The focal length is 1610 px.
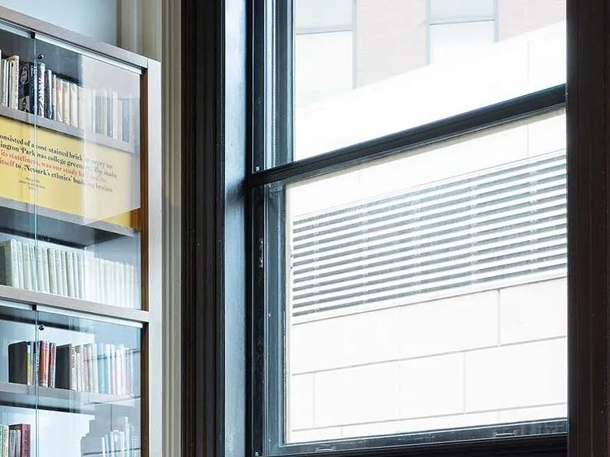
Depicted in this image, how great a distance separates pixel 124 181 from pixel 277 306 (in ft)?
2.89

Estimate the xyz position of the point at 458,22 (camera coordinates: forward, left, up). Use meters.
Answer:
(5.98, -0.55, 0.76)

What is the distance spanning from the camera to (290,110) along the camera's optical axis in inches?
259

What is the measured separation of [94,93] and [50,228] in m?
0.58

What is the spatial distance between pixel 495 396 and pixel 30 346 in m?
1.61

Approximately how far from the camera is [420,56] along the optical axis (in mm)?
6085

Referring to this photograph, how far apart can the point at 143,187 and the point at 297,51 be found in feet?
3.14

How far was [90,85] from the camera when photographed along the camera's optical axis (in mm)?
5949

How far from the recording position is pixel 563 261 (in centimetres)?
554

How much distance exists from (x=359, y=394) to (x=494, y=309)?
0.68 meters

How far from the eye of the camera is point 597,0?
5.35 meters

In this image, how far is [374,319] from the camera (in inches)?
241

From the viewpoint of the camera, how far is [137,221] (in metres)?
6.06

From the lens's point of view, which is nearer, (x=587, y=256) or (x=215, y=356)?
(x=587, y=256)

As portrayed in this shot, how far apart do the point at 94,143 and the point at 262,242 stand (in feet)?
3.13

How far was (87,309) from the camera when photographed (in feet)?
18.9

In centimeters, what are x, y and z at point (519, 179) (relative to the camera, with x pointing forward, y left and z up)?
(571, -73, 17)

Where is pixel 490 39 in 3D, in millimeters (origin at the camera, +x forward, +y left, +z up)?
(5869, -652, 678)

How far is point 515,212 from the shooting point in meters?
5.70
